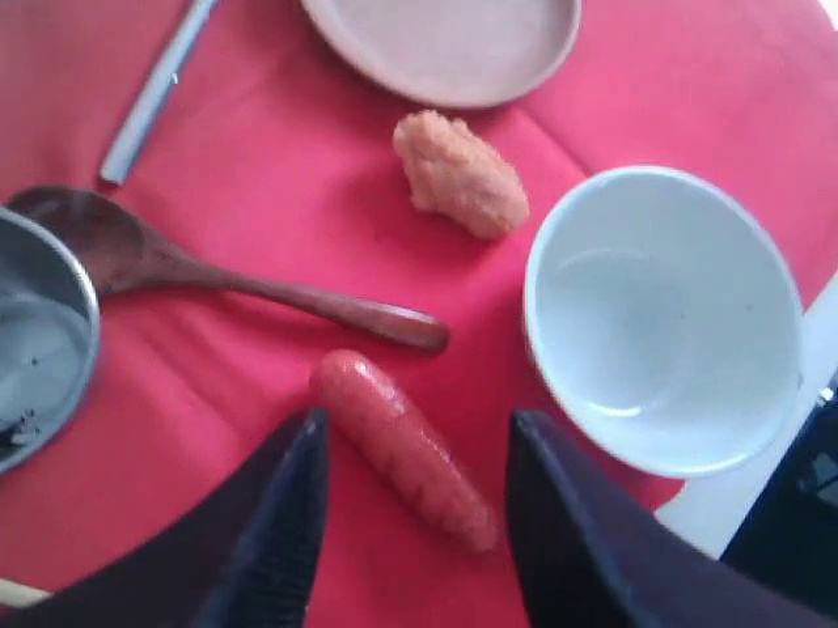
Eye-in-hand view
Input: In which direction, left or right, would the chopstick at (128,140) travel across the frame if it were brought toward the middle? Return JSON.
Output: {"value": "right"}
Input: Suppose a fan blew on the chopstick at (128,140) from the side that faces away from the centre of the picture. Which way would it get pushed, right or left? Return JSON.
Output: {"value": "right"}
